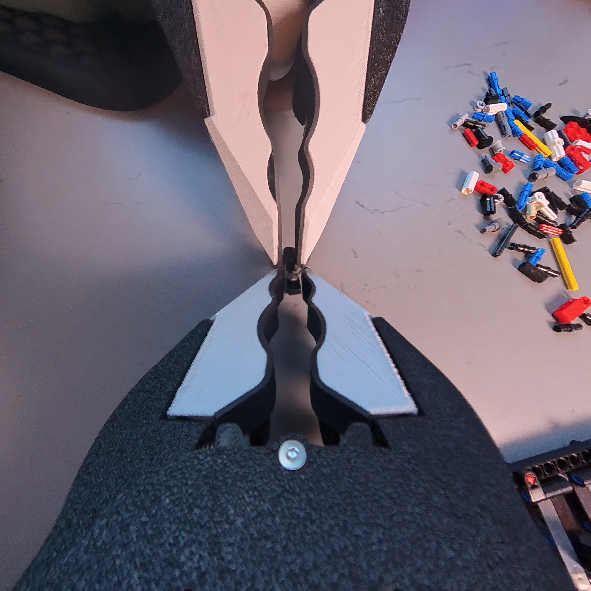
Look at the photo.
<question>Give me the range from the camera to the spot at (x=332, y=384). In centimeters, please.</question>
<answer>7.1 cm</answer>
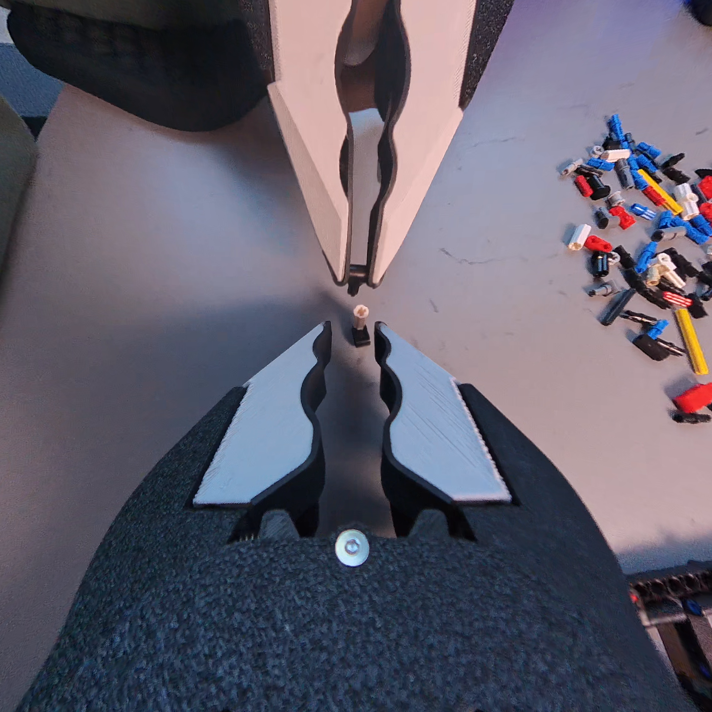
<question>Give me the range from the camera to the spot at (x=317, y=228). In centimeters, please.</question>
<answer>11.1 cm</answer>
